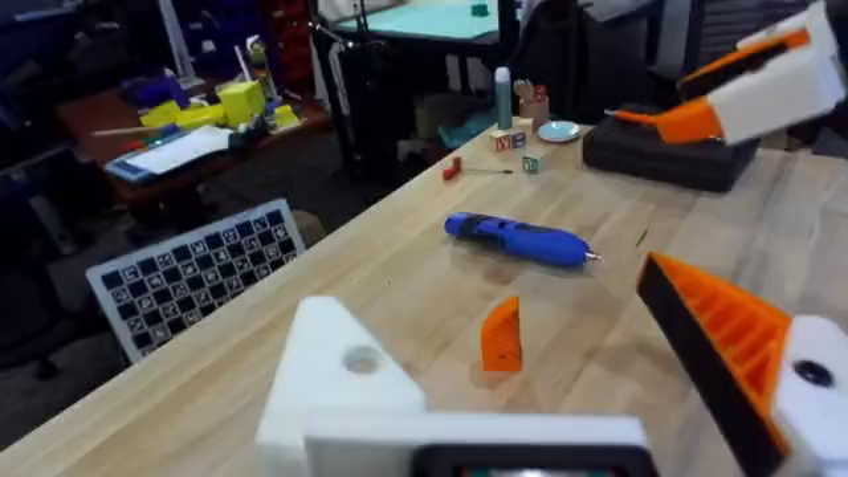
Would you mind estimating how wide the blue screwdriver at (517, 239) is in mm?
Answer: 48 mm.
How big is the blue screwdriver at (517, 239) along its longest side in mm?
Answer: 220 mm.
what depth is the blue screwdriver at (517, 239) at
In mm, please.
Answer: 641 mm.
